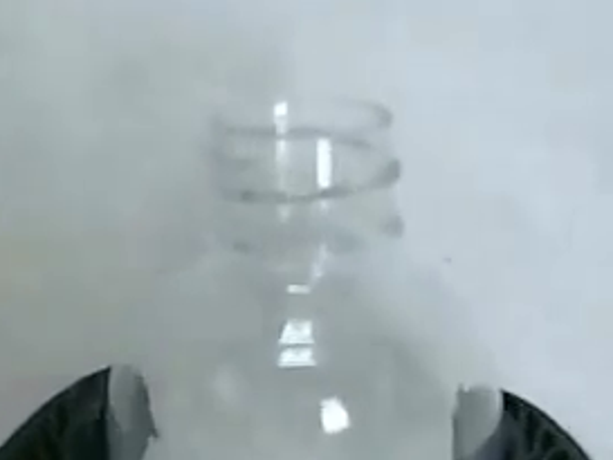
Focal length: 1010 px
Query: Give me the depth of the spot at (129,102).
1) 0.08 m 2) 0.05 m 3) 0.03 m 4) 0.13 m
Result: 4) 0.13 m
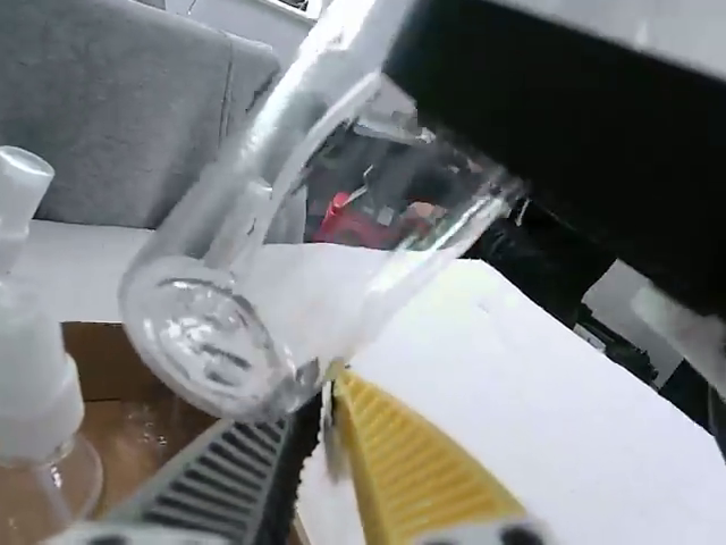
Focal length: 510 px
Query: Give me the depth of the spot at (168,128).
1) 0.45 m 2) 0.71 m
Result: 1) 0.45 m
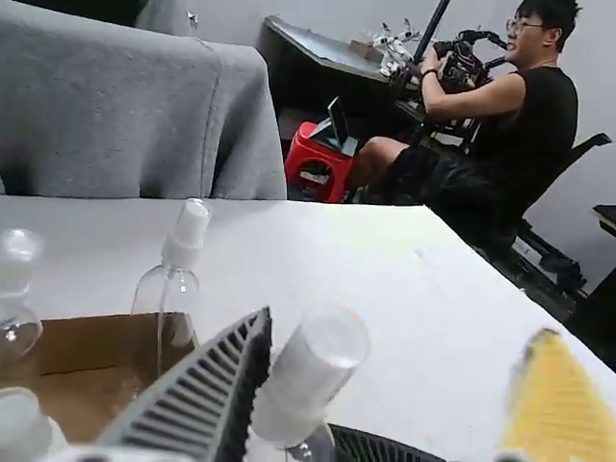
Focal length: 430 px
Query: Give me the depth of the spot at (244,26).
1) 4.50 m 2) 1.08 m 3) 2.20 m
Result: 3) 2.20 m
